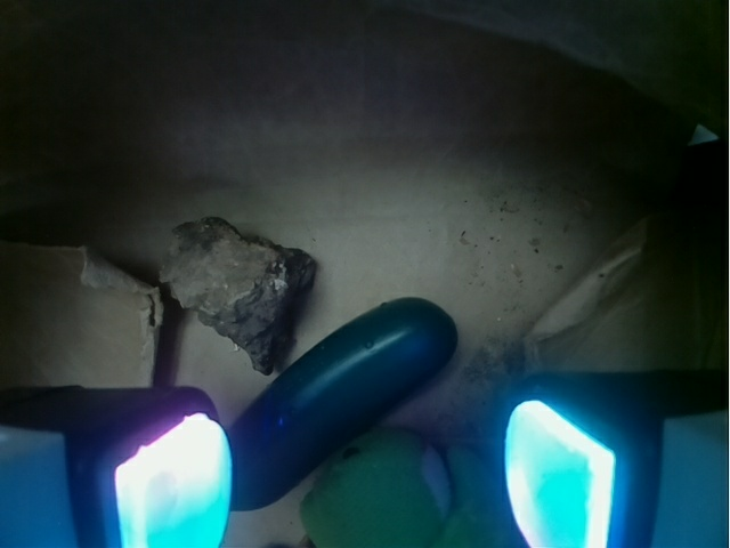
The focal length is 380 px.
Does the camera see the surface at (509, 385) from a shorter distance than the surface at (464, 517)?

no

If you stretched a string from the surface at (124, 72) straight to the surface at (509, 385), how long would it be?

around 4.9 inches

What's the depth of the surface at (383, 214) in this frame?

around 4.2 inches

